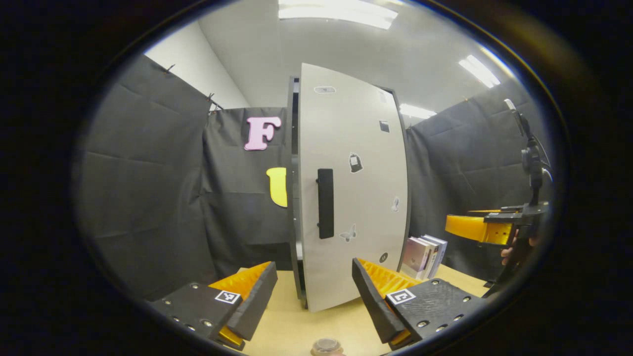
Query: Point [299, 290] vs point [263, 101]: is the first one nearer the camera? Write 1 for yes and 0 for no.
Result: 1
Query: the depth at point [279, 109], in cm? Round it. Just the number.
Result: 120
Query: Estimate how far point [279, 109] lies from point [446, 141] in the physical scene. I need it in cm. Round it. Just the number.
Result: 157
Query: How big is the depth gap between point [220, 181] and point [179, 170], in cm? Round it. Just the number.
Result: 24
